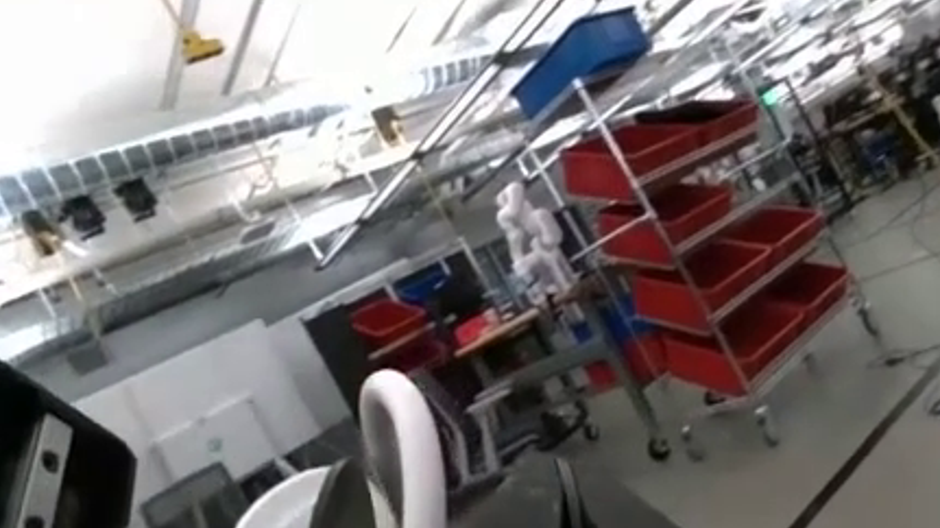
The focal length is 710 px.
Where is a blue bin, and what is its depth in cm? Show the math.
Location: (603, 44)
Edges: (514, 91), (638, 23)
Span in the image = √((638 - 514)² + (91 - 23)²) = 141 px
True span ≈ 60.7 cm
Distance = focal length × true span / span in the image = 710 × 60.7 / 141 = 305.7 cm
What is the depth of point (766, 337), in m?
3.128
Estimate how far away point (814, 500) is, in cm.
231.4
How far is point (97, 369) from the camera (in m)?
4.709
